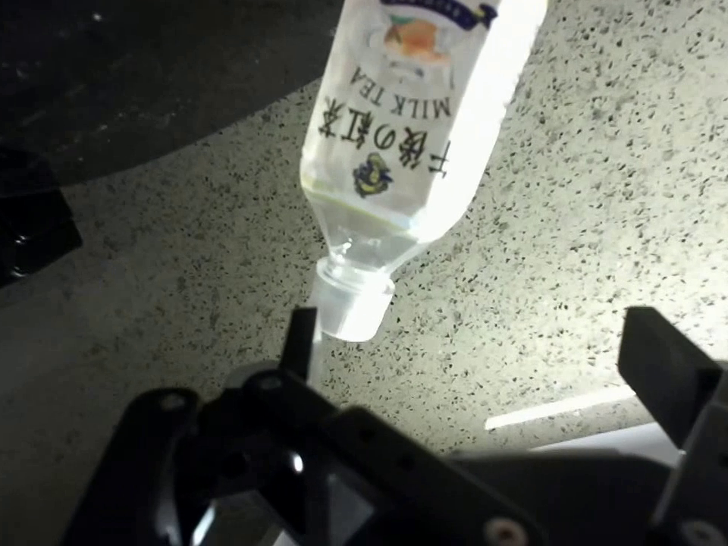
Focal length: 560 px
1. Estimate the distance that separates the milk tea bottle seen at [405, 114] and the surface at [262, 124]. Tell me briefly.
About 22.6 cm.
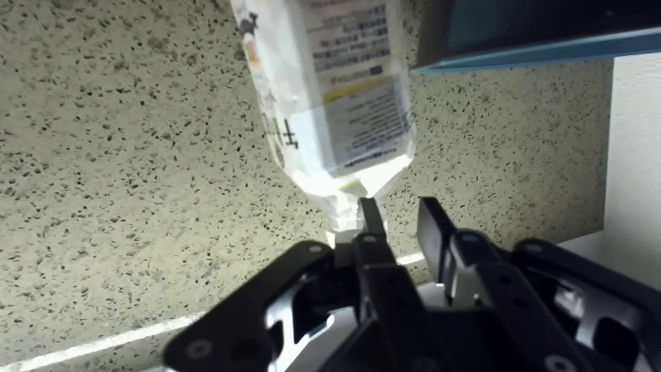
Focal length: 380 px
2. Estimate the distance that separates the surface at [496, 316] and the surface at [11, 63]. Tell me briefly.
About 26.2 cm.
